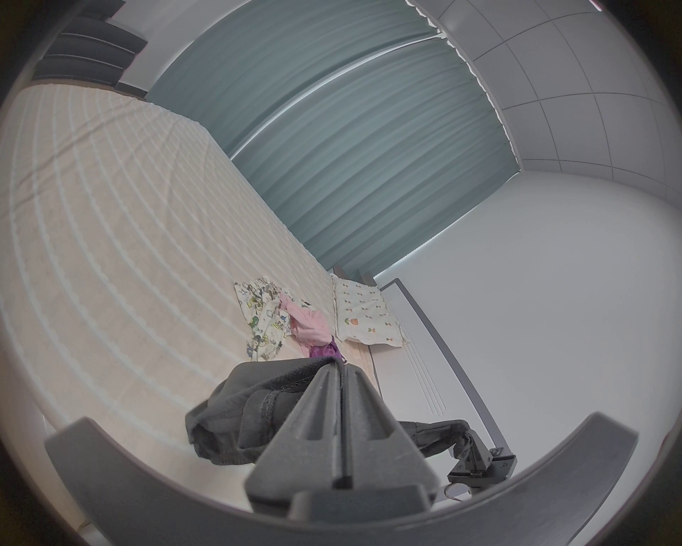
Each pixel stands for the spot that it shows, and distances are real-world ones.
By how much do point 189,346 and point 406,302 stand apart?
4.191 ft

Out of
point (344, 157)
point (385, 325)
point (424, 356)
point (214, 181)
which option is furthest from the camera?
point (344, 157)

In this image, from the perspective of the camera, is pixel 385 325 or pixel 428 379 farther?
pixel 385 325

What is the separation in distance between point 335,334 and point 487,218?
1.676m

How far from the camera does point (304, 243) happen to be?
174.8cm

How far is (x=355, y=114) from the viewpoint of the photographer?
1279mm

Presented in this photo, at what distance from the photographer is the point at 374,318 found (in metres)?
1.106

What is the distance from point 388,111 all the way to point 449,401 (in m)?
2.084

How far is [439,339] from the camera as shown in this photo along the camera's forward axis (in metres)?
0.909

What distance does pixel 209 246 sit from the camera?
0.518 m

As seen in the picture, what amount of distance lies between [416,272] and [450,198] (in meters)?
0.882

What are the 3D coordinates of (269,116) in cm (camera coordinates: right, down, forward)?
(-60.3, -133.5, 121.5)

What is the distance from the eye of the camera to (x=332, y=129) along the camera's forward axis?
133.2 cm

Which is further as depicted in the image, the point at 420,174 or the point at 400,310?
the point at 420,174

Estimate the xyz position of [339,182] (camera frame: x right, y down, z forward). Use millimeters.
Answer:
(-10, -799, 1530)

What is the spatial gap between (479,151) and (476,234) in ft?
3.195

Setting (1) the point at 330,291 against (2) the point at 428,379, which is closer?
(2) the point at 428,379

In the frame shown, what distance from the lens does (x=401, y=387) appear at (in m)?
0.826

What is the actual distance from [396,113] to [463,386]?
6.619 feet

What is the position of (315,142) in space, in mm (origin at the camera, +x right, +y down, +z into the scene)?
(-213, -1117, 1369)

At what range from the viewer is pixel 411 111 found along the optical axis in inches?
49.91

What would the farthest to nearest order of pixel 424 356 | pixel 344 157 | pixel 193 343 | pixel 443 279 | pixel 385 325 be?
pixel 344 157 → pixel 443 279 → pixel 385 325 → pixel 424 356 → pixel 193 343

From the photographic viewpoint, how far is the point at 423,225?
5.693 feet
